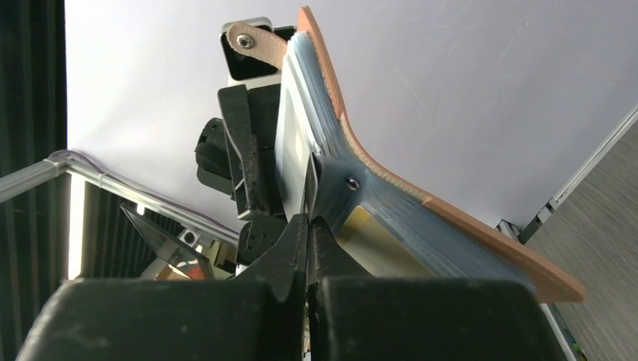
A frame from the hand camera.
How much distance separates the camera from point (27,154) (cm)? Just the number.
203.6
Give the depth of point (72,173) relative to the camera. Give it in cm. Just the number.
78.5
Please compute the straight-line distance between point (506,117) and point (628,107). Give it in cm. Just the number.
17.1
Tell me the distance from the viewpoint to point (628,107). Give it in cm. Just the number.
53.4
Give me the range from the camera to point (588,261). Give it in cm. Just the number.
43.9
